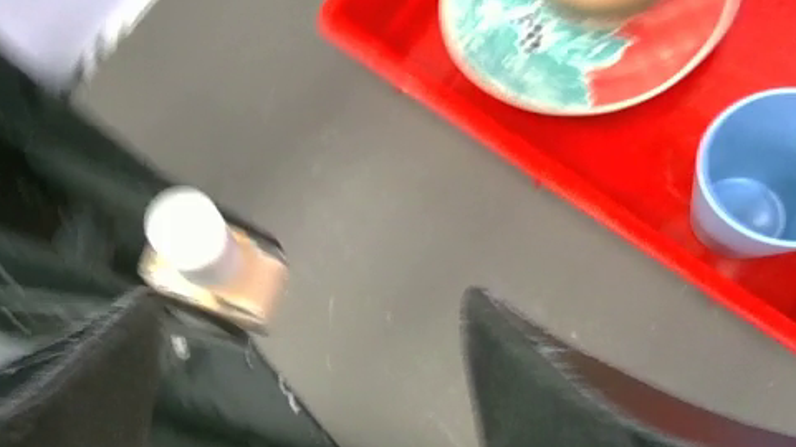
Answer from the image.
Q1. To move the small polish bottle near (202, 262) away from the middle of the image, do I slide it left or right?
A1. left

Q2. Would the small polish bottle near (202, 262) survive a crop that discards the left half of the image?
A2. no

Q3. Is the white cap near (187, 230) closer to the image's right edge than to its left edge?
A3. no

